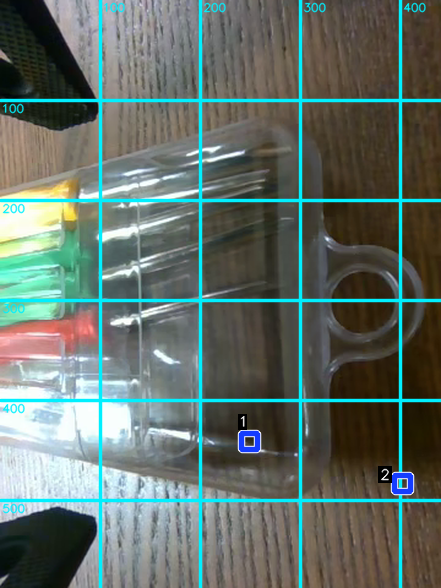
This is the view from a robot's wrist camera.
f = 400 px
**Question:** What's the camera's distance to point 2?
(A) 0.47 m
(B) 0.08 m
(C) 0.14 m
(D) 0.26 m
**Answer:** (B) 0.08 m

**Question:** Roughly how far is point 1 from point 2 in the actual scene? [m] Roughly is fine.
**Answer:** 0.03 m

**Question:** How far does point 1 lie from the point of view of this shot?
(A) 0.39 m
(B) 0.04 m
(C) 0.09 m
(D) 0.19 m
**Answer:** (C) 0.09 m

